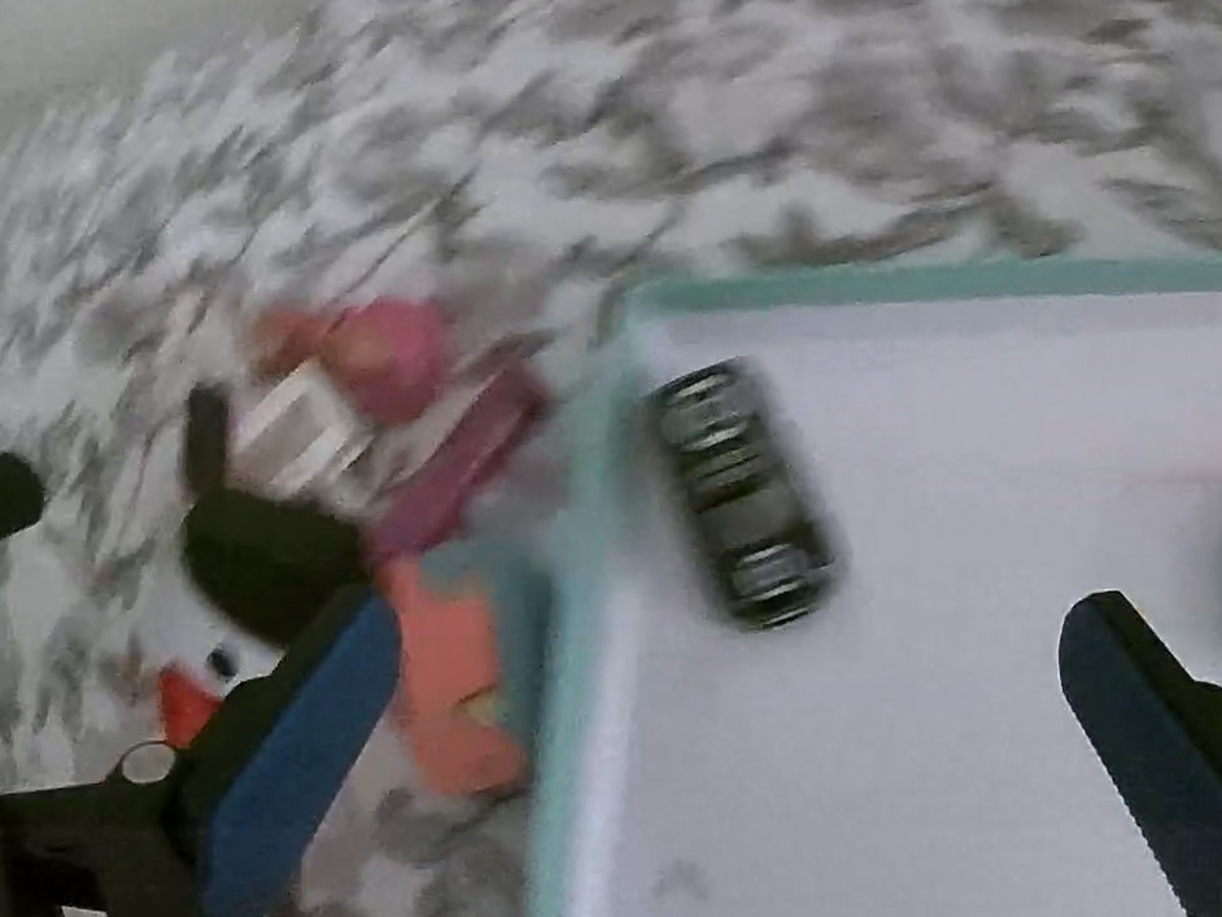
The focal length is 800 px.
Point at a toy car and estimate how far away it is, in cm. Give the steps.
Location: (742, 492)
Opposite edges: (693, 371), (793, 621)
Span in the image = √((793 - 693)² + (621 - 371)²) = 269 px
True span ≈ 6.8 cm
Depth = focal length × true span / span in the image = 800 × 6.8 / 269 = 20.2 cm
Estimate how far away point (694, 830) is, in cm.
16.9
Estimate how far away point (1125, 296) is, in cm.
21.1
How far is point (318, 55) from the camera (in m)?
0.414
